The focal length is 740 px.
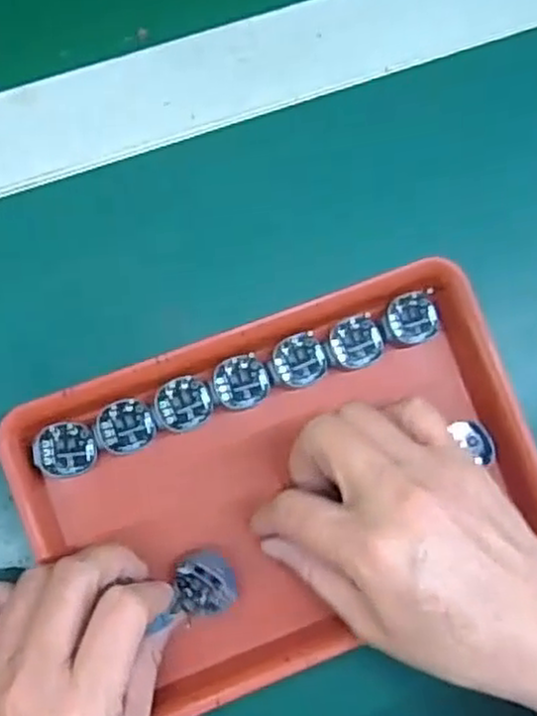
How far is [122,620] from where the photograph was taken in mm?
268

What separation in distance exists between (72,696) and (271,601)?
11.9 cm

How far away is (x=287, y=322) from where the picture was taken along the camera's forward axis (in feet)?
1.172

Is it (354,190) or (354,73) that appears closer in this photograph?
(354,73)

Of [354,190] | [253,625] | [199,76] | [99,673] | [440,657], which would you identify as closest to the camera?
[99,673]

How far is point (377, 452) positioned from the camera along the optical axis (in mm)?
308

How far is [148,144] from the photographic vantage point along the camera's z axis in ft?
1.233

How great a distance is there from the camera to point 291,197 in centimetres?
51.7

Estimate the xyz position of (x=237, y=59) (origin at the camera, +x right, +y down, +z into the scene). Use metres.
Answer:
(-0.018, -0.154, 0.391)

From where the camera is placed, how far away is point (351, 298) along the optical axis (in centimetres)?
36.8

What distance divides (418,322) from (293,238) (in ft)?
0.553

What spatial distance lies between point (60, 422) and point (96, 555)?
6.8 cm

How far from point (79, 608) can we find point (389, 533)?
12.3 centimetres

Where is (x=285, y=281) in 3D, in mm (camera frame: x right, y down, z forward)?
(10, -53, 527)

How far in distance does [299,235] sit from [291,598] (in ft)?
0.865

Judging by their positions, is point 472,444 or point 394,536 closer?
point 394,536

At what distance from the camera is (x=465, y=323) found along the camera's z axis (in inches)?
14.92

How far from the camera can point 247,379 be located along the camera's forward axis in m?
0.356

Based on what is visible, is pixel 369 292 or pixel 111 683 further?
pixel 369 292

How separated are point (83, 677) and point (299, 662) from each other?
4.37 inches

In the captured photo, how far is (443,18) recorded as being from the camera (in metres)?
0.412

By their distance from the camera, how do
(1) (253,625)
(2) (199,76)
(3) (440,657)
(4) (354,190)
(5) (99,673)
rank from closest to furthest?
(5) (99,673) < (3) (440,657) < (1) (253,625) < (2) (199,76) < (4) (354,190)

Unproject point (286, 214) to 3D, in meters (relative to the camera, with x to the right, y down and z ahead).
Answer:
(0.011, -0.098, 0.520)
